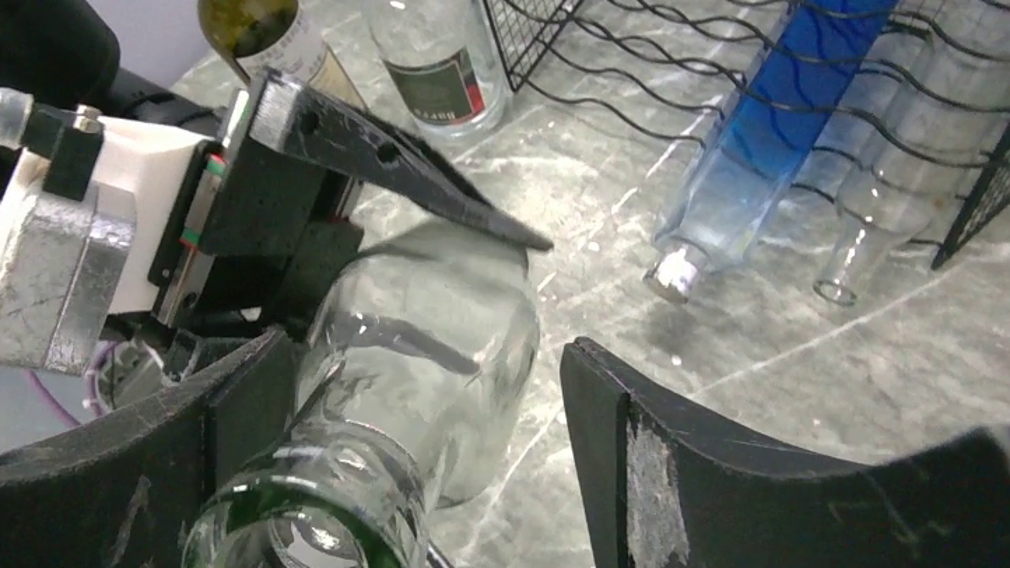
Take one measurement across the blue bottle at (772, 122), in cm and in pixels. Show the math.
True size ≈ 6.6 cm
Endpoints: (730, 97), (812, 146)
Size in the image = √((812 - 730)² + (146 - 97)²) = 96 px
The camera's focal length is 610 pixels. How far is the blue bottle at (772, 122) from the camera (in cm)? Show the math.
Distance = focal length × true size / size in the image = 610 × 6.6 / 96 = 41.9 cm
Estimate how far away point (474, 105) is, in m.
0.531
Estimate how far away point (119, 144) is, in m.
0.163
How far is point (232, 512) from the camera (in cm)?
10.2
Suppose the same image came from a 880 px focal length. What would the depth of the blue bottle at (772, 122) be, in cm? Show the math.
Distance = focal length × true size / size in the image = 880 × 6.6 / 96 = 60.5 cm
